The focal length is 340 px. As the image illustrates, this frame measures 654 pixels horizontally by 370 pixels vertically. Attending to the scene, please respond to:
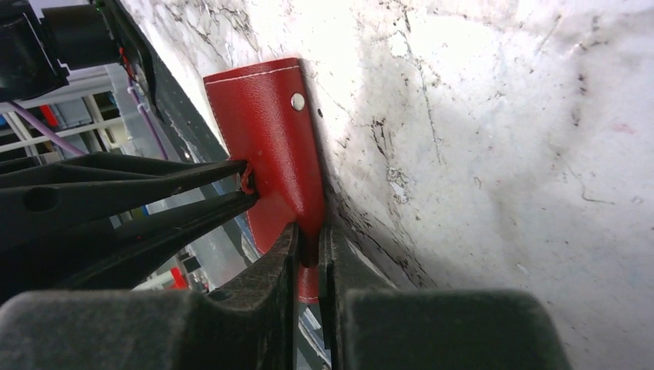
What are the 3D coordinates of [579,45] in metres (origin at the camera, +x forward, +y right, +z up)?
(0.058, 0.044, 0.025)

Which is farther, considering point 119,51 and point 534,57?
point 119,51

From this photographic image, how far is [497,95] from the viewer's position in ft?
0.240

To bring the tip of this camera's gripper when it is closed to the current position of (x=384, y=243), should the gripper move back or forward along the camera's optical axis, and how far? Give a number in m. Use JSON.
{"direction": "back", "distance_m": 0.019}

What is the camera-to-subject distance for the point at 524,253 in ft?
0.271

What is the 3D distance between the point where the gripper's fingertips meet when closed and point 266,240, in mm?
45

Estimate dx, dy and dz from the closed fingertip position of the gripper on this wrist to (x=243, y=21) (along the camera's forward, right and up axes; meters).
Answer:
(0.001, -0.032, 0.093)

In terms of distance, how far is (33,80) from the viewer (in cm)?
32.8

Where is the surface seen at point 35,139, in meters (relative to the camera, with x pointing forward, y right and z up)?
(2.037, -1.816, 0.297)

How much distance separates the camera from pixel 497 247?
0.292 ft

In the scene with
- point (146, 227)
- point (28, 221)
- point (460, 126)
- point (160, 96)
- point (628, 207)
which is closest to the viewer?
point (628, 207)

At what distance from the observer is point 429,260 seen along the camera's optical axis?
0.113 meters

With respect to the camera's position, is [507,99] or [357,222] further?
[357,222]

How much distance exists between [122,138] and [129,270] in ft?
8.756

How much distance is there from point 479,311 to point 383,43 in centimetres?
7.9

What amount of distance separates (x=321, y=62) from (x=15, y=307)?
106mm

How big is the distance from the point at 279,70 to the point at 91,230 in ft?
0.357

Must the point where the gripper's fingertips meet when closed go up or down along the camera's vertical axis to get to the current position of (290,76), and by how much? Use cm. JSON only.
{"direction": "up", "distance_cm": 5.9}

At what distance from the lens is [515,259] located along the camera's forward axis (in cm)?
8.6

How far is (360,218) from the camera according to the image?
0.137 meters

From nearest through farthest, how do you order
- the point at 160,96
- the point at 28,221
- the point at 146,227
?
the point at 28,221 → the point at 146,227 → the point at 160,96

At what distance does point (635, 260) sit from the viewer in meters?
0.064

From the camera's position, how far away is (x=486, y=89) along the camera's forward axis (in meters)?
0.075

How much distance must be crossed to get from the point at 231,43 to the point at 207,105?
0.269 ft

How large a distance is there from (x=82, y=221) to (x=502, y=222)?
137 mm

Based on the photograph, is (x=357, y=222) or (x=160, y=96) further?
(x=160, y=96)

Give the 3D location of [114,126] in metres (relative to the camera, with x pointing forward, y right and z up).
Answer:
(2.308, -1.499, 0.427)
